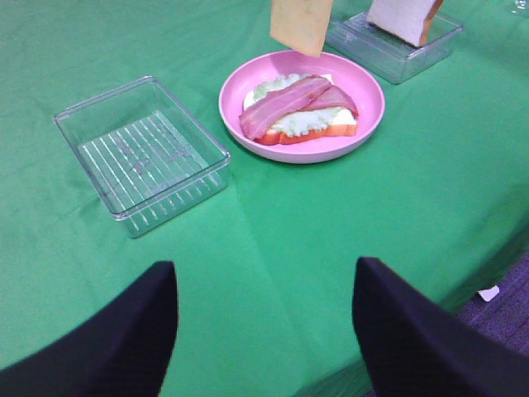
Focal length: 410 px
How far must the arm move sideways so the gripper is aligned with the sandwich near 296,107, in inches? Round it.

Right by 2 inches.

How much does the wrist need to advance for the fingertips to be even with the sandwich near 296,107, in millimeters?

406 millimeters.

